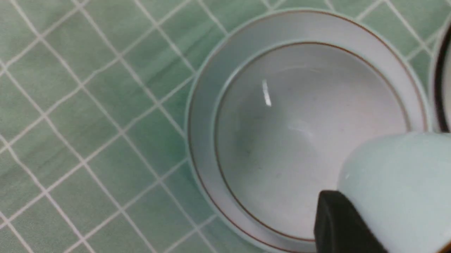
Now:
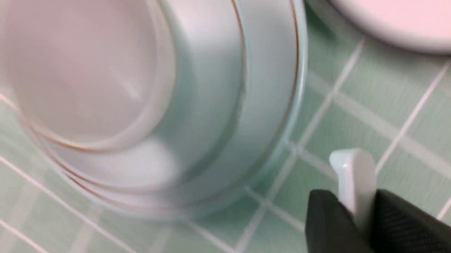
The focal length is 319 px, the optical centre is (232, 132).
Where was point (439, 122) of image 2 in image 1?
out of view
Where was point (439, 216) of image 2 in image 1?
out of view
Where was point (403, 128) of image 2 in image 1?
out of view
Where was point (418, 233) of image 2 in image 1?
on the gripper
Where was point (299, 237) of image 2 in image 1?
out of view
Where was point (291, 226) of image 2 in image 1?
out of view
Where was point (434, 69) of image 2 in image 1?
out of view
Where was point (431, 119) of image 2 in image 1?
out of view
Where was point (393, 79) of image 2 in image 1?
out of view
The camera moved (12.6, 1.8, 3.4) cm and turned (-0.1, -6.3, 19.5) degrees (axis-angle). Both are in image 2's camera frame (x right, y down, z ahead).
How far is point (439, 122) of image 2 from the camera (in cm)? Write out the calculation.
Same point in image 1: out of view, so can't triangulate
Depth by eye ≈ 19.5 cm
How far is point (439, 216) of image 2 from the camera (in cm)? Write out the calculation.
Same point in image 1: out of view, so can't triangulate
Depth by eye ≈ 20.2 cm
